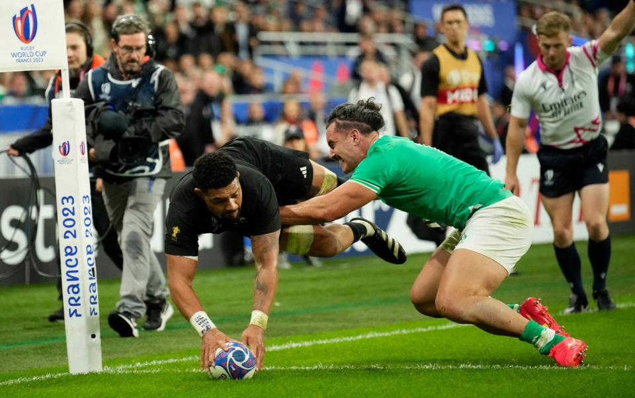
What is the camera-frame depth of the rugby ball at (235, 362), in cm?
1268.0
